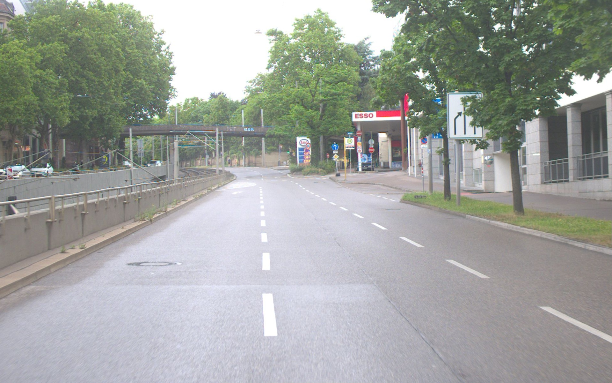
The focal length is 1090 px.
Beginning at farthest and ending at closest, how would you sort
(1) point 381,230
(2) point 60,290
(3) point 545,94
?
1. (3) point 545,94
2. (1) point 381,230
3. (2) point 60,290

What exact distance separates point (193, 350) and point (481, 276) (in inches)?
275

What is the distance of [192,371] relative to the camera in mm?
8208

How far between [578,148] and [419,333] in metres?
41.5

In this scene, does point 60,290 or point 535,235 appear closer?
point 60,290

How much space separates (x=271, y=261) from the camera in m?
17.6

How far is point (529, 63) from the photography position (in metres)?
30.5

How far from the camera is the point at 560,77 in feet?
101

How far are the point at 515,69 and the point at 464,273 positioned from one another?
47.0ft

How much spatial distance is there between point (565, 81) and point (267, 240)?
543 inches

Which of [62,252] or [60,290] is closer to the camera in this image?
[60,290]

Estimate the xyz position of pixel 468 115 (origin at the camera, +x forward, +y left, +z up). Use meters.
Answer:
(37.88, -5.71, 2.49)

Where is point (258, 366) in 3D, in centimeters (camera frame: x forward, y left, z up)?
(852, 35, -138)

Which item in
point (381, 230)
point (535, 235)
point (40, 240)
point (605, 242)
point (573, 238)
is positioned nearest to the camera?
point (40, 240)

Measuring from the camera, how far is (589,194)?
4230 centimetres

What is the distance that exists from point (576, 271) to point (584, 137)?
27778 mm

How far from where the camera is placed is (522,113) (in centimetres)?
3017

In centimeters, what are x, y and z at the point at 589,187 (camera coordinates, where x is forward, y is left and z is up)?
(4227, -1105, 1)

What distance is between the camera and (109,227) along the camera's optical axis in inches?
935

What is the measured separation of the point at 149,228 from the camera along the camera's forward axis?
26655mm

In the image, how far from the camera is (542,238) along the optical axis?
23.6 metres

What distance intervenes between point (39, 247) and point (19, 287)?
12.4 ft

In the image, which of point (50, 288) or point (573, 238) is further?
point (573, 238)
